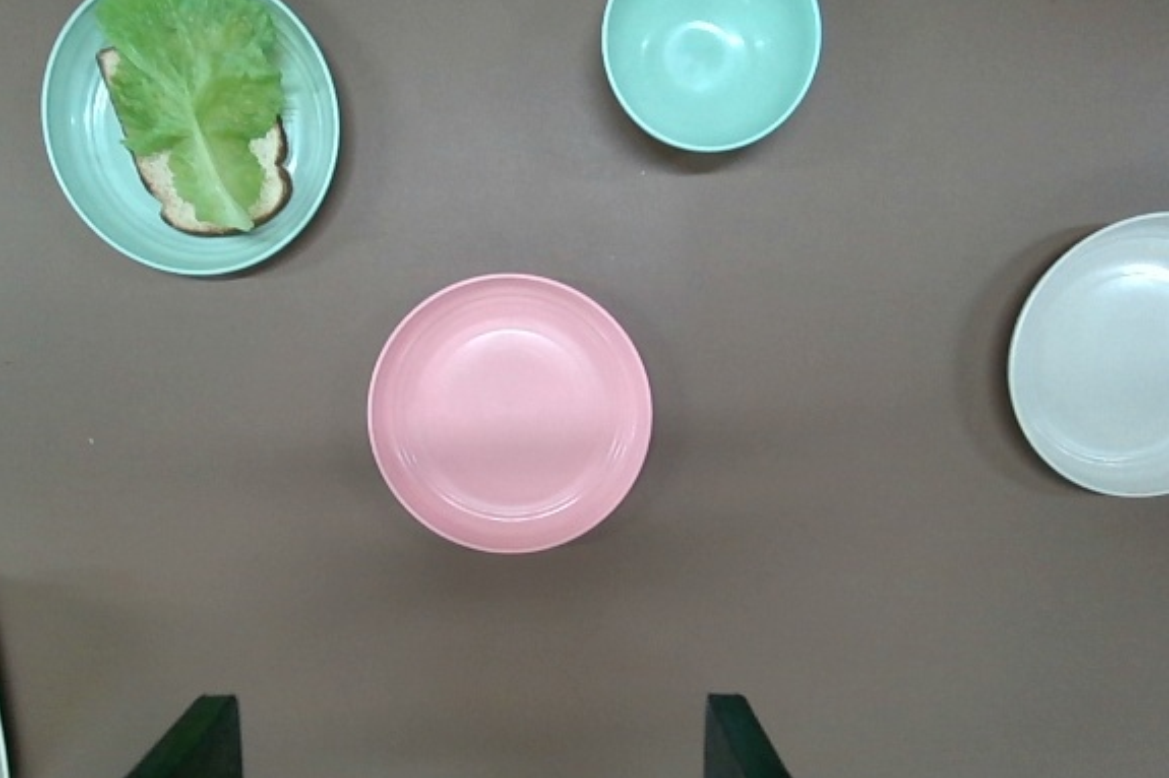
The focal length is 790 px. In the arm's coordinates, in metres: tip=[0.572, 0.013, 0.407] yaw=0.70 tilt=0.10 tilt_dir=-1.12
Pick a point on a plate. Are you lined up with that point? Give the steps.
Plate: at (511, 411)
Going straight down, the gripper lands at: (525, 393)
Gap right in the image ≈ -0.010 m
Gap up in the image ≈ -0.014 m
Image right, in the arm's axes = (cos(yaw), sin(yaw)) = (cos(0.70), sin(0.70)) = (0.765, 0.644)
Image up, in the arm's axes = (-sin(yaw), cos(yaw)) = (-0.644, 0.765)
Move = gap right × image right + gap up × image up = -0.010 × (0.765, 0.644) + (-0.014) × (-0.644, 0.765) = (0.001, -0.017) m
Goal = tip + move = (0.572, 0.013) + (0.001, -0.017) = (0.573, -0.004) m
Length of the move = √(0.001² + (-0.017)²) = 0.017 m
Lined up (within 0.02 m)? 0.017 < 0.02, so yes
